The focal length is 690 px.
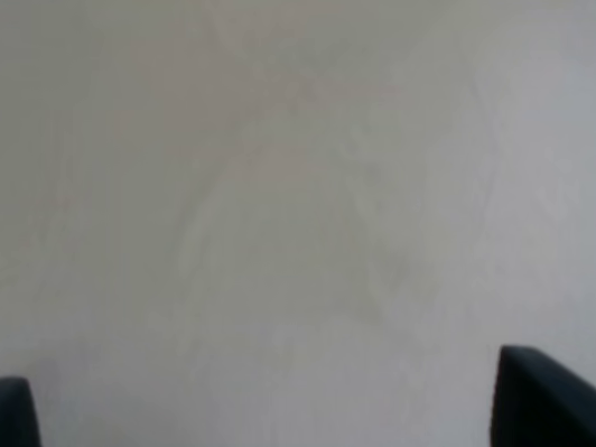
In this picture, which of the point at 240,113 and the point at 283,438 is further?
the point at 240,113

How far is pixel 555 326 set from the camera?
0.40 metres

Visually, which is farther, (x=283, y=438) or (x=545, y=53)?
(x=545, y=53)

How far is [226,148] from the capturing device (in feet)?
1.58

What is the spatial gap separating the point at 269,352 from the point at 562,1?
0.38 meters

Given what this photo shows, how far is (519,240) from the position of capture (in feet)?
1.43

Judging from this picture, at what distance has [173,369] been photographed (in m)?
0.40

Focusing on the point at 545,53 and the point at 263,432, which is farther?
the point at 545,53

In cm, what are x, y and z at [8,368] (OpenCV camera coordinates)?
(-16.6, 8.3, 39.8)

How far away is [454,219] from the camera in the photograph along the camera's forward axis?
17.58 inches

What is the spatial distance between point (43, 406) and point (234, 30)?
31.3cm

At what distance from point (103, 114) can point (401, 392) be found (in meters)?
0.29

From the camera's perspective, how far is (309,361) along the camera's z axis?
15.57 inches

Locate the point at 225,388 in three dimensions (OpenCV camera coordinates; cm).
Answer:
(-4.1, 9.3, 38.8)

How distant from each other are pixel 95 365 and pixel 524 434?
325 mm

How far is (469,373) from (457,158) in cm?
15.6

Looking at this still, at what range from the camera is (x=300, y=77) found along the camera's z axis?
51.7 centimetres

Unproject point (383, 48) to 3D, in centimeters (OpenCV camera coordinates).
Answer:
(6.6, -13.4, 53.3)

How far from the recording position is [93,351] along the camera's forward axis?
0.40 m

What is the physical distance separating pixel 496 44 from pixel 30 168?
0.35 metres

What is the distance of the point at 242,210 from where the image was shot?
454mm
